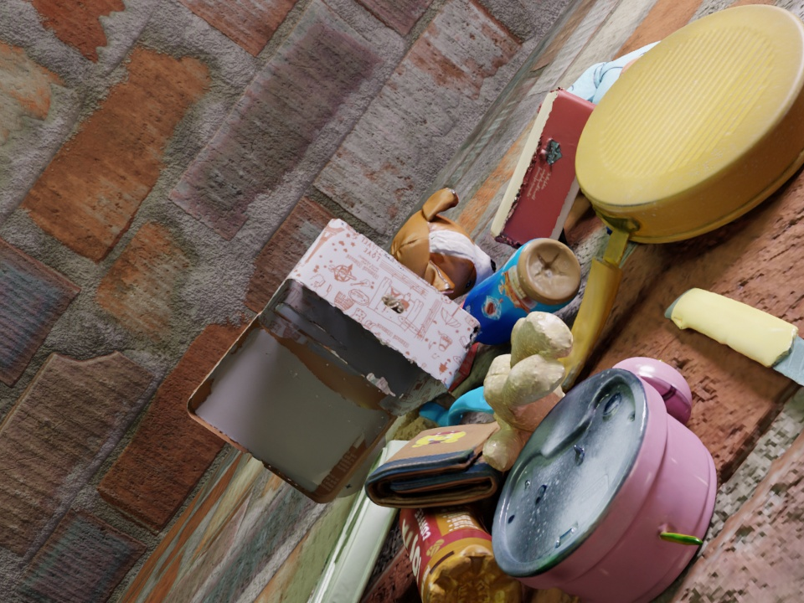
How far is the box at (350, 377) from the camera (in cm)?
75.2
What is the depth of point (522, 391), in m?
0.455
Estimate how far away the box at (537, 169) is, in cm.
80.2
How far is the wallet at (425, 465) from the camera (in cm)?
54.9
